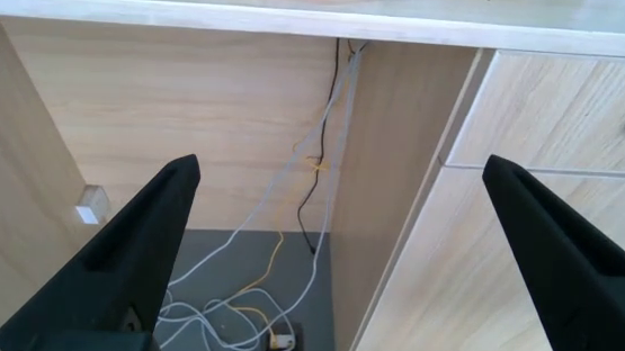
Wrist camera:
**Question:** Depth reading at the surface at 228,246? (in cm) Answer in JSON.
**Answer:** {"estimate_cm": 115}

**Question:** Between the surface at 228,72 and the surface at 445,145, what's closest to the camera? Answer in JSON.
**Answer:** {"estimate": "surface at 445,145"}

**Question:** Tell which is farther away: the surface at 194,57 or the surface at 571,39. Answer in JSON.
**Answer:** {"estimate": "surface at 194,57"}

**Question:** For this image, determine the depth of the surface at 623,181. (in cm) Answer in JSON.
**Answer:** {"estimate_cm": 43}

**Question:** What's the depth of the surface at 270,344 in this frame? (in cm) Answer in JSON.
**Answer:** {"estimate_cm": 99}

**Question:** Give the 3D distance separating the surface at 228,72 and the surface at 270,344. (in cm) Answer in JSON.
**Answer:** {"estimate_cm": 71}

